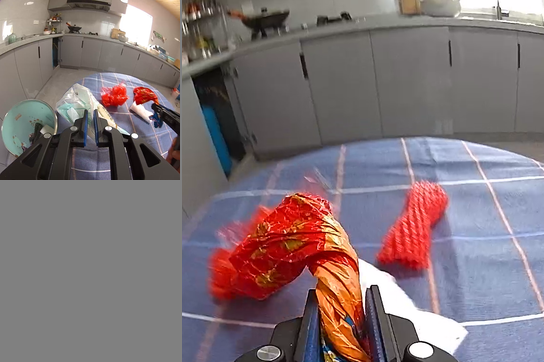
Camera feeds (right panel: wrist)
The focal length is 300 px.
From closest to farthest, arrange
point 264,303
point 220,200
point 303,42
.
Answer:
point 264,303
point 220,200
point 303,42

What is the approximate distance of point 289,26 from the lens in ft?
6.368

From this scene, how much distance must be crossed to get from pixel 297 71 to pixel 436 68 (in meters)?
0.785

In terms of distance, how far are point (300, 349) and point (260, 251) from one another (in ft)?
0.233

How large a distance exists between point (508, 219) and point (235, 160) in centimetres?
181.3

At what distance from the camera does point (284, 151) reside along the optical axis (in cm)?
188.0

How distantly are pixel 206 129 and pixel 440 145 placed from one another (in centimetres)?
126.5

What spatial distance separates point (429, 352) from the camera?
0.231 feet

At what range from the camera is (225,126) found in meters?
1.767

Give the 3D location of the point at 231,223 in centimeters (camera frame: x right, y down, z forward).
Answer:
(-15.2, 4.6, 31.8)

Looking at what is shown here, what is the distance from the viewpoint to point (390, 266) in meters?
0.248

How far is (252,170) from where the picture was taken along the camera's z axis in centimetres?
182.6

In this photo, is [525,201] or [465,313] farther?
[525,201]

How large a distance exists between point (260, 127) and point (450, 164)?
163.0cm

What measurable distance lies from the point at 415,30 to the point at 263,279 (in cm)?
162.1

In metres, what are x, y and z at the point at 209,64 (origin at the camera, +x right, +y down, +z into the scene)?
(-0.777, -0.642, 1.326)

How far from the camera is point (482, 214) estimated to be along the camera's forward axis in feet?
0.956

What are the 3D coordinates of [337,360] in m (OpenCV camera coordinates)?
(-0.008, 0.063, 0.091)

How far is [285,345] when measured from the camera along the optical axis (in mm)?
77

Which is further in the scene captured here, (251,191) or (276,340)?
(251,191)

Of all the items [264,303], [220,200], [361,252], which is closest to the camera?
[264,303]

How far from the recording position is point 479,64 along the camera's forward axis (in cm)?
152.7

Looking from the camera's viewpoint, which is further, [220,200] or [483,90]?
[483,90]
